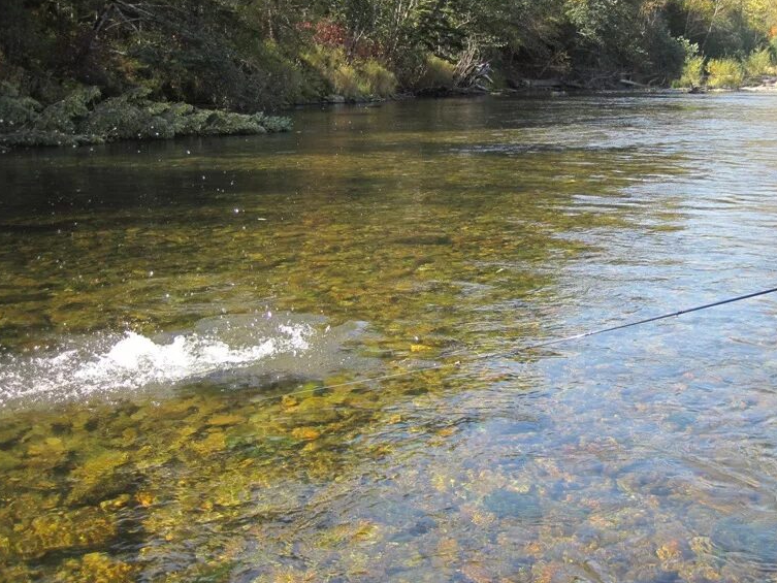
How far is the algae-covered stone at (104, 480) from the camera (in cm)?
384.0
